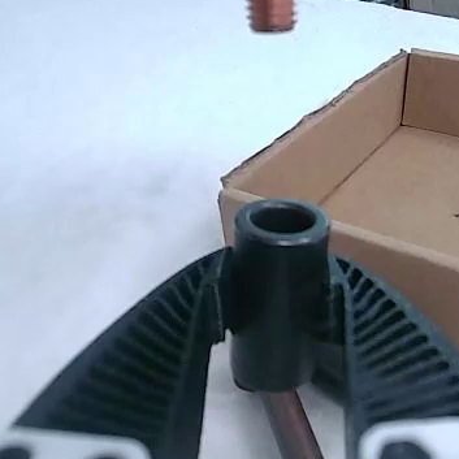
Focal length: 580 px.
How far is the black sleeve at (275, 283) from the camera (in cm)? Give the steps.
True size ≈ 4.2 cm
Edge pixels: (275, 199), (275, 392)
Size in pixels = 392 - 199 = 193 px
Depth = focal length · true size / size in pixels = 580 · 4.2 / 193 = 12.6 cm
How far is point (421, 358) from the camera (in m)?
0.094
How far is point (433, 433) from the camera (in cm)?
7.7
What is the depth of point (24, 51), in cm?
38.6
